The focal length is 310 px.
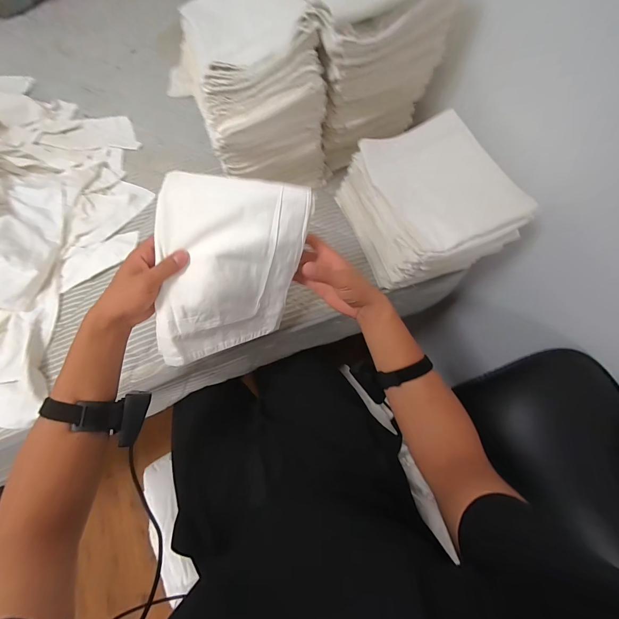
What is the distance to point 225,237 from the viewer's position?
1.321 feet

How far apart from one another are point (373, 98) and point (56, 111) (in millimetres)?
881

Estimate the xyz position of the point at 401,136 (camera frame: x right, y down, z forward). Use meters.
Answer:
(0.177, -0.331, 0.585)

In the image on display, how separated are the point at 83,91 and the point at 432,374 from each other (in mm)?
1204

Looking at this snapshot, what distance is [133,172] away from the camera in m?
0.782

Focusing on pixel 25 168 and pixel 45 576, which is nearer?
pixel 45 576

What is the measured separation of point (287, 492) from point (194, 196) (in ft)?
1.485

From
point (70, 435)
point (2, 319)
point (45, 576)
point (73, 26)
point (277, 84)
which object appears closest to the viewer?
point (45, 576)

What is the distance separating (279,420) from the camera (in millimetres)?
579

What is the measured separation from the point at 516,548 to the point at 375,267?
57.6 cm

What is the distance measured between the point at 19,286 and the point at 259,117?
0.566 meters

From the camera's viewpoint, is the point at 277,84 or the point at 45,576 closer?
the point at 45,576

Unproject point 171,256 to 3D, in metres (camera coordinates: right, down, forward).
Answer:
(-0.180, -0.069, 0.399)

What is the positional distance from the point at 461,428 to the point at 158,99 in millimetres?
1062

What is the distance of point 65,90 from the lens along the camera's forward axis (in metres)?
0.897

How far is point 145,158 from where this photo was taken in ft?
2.601

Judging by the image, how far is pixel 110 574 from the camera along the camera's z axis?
42.74 inches

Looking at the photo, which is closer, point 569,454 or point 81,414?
point 81,414

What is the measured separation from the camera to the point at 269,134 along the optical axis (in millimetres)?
557

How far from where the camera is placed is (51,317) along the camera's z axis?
2.012 ft

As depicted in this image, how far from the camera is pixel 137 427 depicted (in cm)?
41.9

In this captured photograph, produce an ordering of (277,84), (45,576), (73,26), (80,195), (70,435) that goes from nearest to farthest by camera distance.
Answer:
(45,576), (70,435), (277,84), (80,195), (73,26)

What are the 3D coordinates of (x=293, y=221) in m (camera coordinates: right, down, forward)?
(-0.021, -0.117, 0.406)
